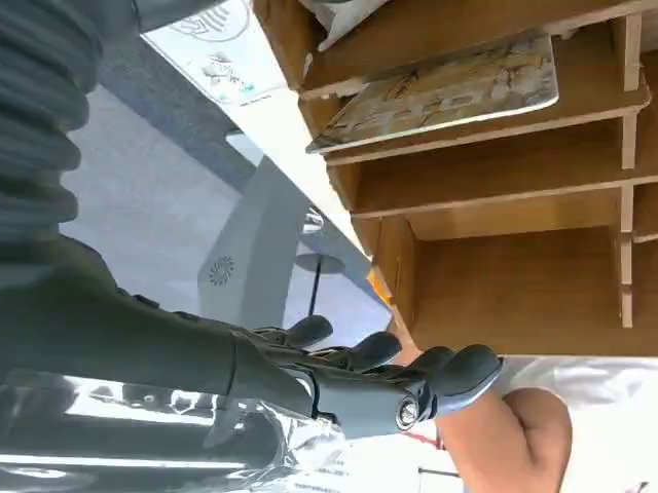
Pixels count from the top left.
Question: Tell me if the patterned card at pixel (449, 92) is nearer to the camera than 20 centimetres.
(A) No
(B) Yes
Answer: B

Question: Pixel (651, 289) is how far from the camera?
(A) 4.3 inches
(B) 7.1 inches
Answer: B

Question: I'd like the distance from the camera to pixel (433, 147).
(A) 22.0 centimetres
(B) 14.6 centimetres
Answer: B

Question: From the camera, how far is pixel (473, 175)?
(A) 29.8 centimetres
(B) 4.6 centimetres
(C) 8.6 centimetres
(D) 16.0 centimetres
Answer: D

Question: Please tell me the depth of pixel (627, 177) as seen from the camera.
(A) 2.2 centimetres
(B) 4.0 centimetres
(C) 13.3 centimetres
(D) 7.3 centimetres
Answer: C

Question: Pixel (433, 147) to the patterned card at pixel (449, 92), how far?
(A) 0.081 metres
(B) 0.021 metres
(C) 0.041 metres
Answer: C

